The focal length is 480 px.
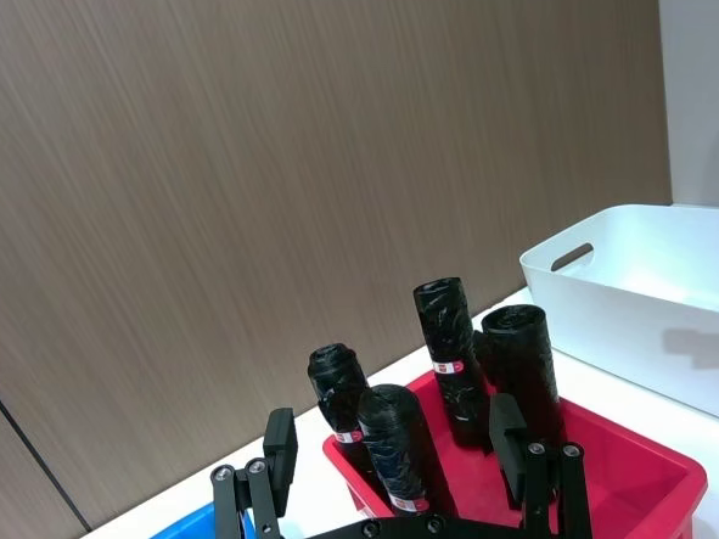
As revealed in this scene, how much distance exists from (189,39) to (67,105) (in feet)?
0.429

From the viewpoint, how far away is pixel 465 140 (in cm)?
63.5

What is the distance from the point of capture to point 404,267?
63.5cm

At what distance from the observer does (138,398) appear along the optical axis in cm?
52.3

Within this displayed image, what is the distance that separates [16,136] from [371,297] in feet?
1.335

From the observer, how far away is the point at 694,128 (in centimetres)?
76.1

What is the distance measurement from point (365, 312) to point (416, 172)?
0.192 metres

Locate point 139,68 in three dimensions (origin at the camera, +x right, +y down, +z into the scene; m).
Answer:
(-0.213, -0.195, 0.463)

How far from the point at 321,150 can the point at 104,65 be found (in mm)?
230

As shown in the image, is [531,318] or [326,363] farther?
[326,363]

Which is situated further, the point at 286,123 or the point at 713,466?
the point at 286,123

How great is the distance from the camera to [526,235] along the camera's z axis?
0.714 m

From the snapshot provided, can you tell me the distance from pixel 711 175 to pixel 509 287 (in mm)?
405

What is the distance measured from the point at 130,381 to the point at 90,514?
152 millimetres

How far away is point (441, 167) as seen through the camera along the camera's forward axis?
0.628 meters

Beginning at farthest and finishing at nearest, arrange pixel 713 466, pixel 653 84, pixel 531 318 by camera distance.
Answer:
1. pixel 653 84
2. pixel 713 466
3. pixel 531 318

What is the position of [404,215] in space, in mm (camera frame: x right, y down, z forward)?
(58, -69, 619)

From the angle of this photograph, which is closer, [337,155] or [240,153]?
[240,153]

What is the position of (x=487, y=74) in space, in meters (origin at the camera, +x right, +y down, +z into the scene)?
(0.171, -0.260, 0.629)

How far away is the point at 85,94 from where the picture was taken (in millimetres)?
450

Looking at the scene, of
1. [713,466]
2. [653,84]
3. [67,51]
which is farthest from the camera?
[653,84]

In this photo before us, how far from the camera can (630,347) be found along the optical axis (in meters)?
0.457

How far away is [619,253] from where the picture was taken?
2.026 ft
